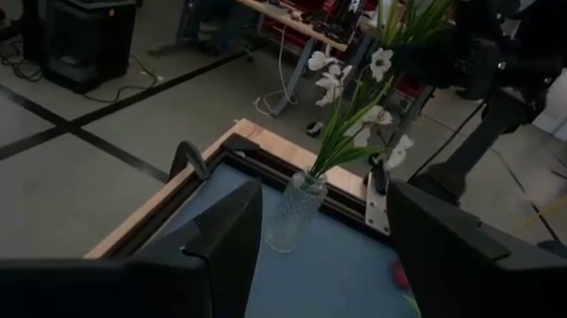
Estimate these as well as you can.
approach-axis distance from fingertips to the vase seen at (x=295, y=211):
29 cm
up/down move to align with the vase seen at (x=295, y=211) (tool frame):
down by 19 cm
